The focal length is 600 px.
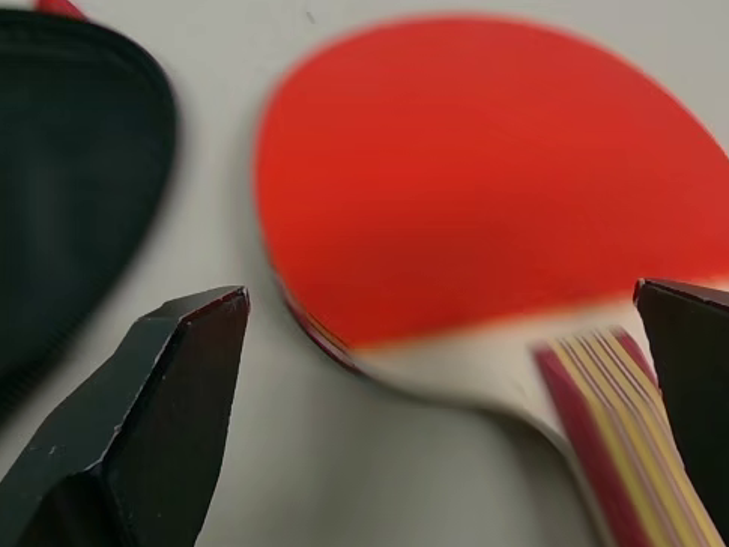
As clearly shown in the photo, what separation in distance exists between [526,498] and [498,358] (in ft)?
0.109

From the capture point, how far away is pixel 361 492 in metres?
0.143

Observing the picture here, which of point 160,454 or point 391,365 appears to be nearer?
point 160,454

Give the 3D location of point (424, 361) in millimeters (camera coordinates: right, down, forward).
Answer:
(15, 22, 149)

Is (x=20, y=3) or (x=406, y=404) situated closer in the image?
(x=406, y=404)

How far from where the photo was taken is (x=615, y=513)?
0.128m

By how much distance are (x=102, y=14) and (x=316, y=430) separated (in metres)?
0.201

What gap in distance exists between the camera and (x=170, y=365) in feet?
0.233

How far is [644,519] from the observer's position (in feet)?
0.411

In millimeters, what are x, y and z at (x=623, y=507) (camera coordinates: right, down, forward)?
(55, 50, 128)

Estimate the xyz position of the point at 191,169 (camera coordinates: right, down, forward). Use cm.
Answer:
(-5.7, -3.5, 19.4)

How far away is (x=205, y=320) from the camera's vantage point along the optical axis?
0.083 metres

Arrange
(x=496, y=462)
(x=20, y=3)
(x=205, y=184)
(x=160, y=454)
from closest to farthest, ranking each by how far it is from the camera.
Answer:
1. (x=160, y=454)
2. (x=496, y=462)
3. (x=205, y=184)
4. (x=20, y=3)

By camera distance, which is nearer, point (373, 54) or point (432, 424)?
point (432, 424)

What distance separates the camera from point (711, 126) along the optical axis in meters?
0.219

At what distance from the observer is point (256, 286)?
0.171 m

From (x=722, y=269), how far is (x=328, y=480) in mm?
126

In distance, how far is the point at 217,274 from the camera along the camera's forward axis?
0.172 m

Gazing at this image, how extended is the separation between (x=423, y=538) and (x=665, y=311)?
0.077 meters

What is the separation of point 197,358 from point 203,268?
9.8cm

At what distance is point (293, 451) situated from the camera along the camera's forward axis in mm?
147

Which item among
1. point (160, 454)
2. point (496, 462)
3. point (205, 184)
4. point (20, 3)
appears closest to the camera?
point (160, 454)

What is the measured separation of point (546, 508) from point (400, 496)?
3.4cm
